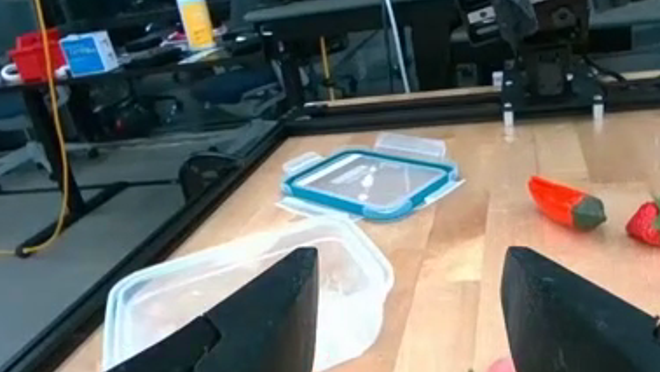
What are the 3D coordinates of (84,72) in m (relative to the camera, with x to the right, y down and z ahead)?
(-0.944, -0.440, 2.229)

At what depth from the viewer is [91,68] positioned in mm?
2217

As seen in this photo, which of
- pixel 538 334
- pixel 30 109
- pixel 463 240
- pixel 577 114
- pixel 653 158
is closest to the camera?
pixel 538 334

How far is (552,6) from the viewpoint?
1.731ft

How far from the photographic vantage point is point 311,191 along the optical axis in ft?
1.931

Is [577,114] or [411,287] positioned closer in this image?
[411,287]

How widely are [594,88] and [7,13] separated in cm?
372.1

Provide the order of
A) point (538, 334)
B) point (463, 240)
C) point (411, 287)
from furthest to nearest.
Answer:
point (463, 240) → point (411, 287) → point (538, 334)

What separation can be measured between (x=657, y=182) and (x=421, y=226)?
0.219 metres

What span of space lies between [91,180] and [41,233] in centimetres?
72.8

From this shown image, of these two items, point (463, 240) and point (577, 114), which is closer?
point (463, 240)

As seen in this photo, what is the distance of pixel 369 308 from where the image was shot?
35.1 centimetres

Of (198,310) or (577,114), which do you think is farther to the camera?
(577,114)

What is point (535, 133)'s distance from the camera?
2.166 feet

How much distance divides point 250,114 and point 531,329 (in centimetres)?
343.1

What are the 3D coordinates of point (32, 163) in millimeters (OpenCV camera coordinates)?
(-2041, -158, 3997)

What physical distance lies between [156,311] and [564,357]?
372mm

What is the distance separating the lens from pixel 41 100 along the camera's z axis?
2.703 meters

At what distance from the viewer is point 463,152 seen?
2.127 feet

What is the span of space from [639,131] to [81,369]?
23.11 inches

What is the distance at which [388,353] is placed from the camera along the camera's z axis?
359mm

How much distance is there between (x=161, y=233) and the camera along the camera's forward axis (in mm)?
558

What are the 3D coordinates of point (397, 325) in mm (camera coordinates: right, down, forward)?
(46, 95, 384)
